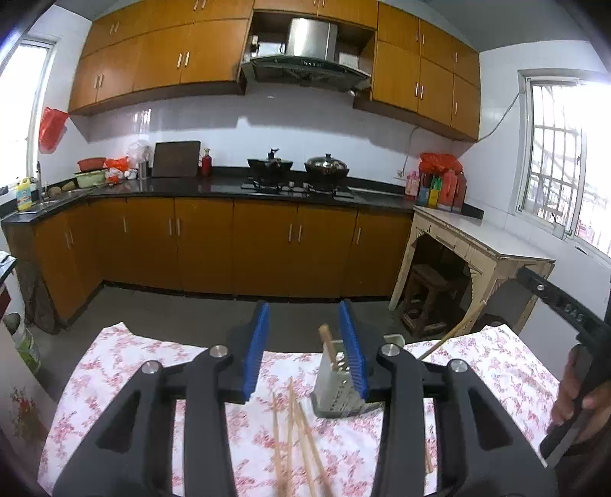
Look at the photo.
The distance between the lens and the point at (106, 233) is 1.23 m.
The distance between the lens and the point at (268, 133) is 1.69 m.
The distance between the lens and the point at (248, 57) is 1.25 m.
